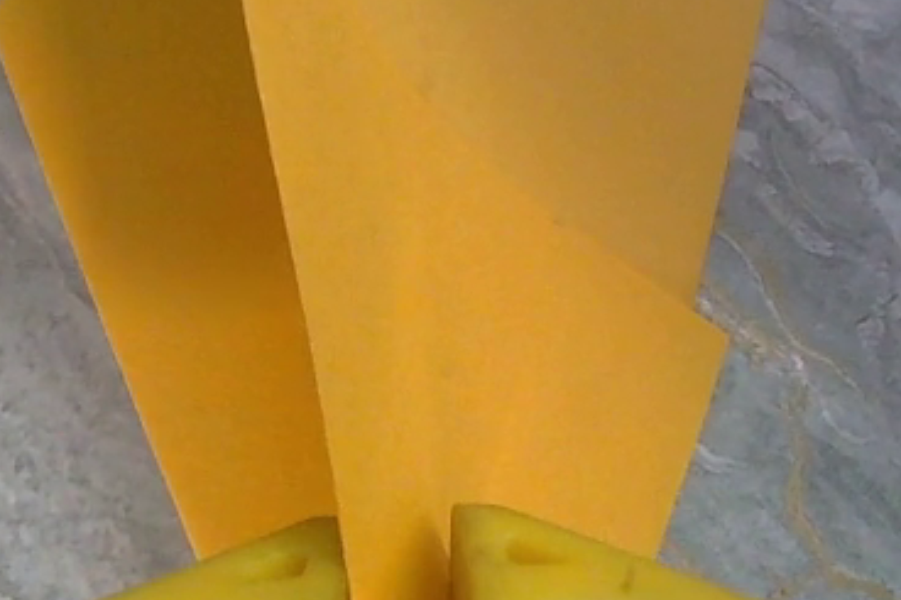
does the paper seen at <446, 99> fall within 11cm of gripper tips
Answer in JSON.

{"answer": true}

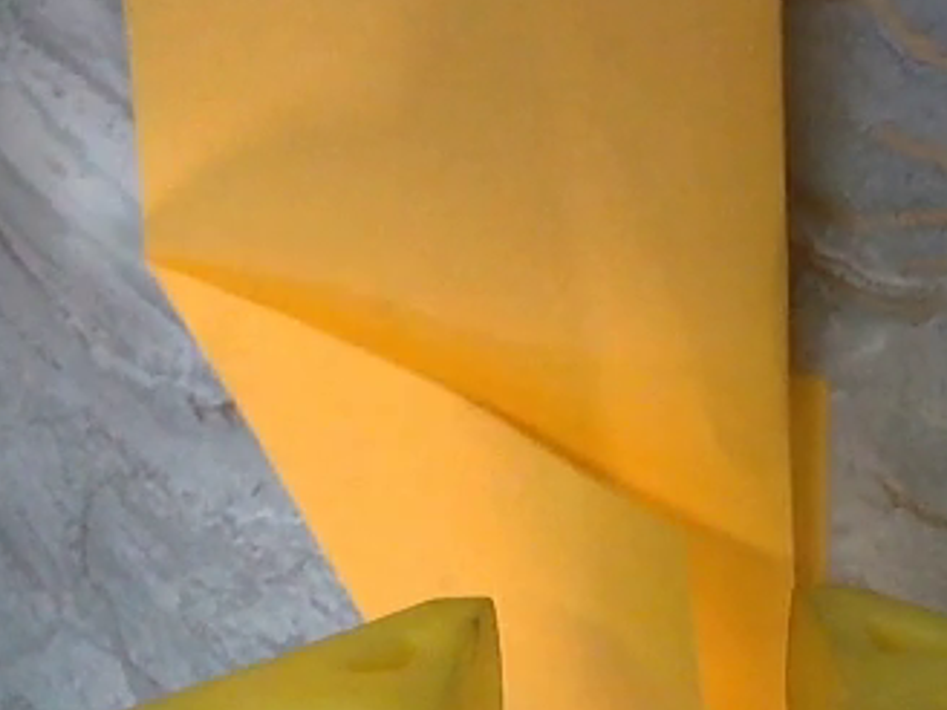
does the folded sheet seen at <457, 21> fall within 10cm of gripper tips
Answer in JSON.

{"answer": true}

